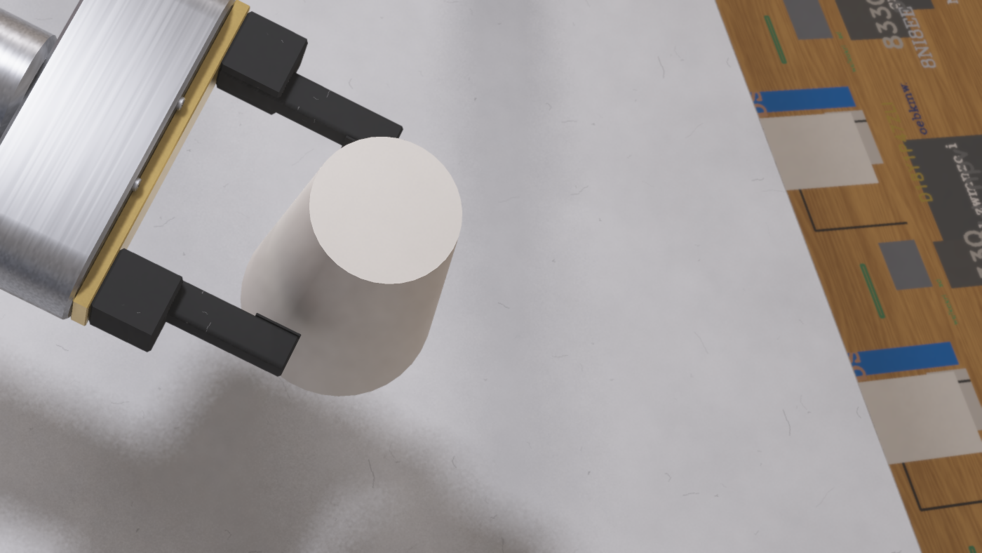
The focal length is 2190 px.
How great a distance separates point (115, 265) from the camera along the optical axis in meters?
0.750

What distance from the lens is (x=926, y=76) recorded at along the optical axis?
2.132 meters

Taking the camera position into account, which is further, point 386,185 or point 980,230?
point 980,230

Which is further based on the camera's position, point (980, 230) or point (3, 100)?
point (980, 230)

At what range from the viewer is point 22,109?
751mm

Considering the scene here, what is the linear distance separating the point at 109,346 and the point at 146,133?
256mm

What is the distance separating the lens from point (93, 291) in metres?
0.746

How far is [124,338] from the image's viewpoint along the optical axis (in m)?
0.764

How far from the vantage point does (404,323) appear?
76.6 cm

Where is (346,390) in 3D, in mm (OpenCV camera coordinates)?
(-54, 43, 818)

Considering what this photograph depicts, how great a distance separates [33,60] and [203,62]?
0.060 meters

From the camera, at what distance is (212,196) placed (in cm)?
105.3

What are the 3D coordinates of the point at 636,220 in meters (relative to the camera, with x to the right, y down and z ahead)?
(0.074, -0.028, 1.114)

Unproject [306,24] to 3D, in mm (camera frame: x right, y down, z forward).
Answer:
(-94, -129, 1122)

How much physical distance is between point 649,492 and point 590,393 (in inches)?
2.24

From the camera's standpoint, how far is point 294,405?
1.005 m

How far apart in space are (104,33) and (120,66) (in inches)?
0.53

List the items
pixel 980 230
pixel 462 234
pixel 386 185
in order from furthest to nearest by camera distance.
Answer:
pixel 980 230 → pixel 462 234 → pixel 386 185

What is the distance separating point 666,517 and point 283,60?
1.135ft

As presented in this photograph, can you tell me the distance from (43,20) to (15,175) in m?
0.352

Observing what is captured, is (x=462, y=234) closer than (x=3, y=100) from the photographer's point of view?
No

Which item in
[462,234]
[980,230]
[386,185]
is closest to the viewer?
[386,185]

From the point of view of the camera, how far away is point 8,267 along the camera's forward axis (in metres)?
0.742
